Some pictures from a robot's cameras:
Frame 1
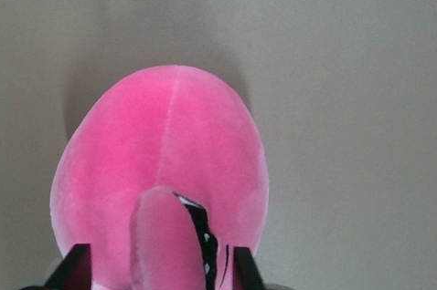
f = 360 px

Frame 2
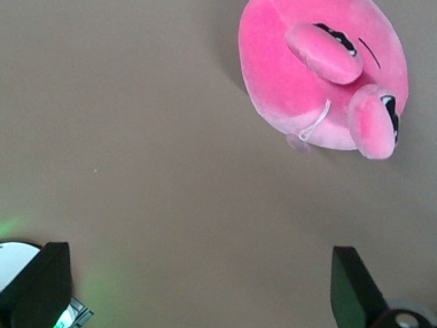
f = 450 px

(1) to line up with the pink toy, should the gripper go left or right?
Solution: right
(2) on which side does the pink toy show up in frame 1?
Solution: left
